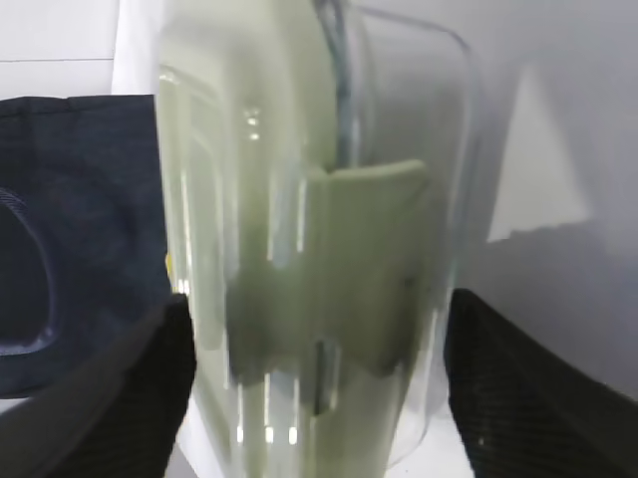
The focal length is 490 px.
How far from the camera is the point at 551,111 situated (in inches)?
3.88

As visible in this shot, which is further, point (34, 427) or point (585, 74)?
point (585, 74)

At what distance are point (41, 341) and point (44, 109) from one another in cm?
18.6

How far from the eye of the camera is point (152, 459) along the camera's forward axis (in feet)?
0.310

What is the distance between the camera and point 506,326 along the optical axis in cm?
9.7

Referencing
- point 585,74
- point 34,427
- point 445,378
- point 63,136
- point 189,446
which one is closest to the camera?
point 34,427

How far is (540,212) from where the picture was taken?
10.5 cm

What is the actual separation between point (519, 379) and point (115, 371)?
2.63 inches

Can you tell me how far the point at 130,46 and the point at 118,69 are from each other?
0.160 metres

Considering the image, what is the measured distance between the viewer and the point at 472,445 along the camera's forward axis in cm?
10.3

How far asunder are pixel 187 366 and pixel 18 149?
35.9 cm

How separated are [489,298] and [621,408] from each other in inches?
2.03

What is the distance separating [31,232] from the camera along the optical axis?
341 millimetres

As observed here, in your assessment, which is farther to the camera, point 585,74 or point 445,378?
point 445,378

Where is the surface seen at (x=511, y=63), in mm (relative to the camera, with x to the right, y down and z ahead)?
(41, -34, 105)

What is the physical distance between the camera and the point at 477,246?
123 mm

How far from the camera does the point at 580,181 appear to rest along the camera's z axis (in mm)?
96

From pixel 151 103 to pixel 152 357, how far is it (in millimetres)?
368

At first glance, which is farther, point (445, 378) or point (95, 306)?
point (95, 306)

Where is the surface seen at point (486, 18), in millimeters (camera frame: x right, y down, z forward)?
(37, -45, 109)

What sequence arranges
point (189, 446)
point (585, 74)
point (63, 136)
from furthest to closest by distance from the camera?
1. point (189, 446)
2. point (63, 136)
3. point (585, 74)

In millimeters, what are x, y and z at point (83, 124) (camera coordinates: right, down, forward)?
(-195, -79, 404)

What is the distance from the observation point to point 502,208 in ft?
0.374
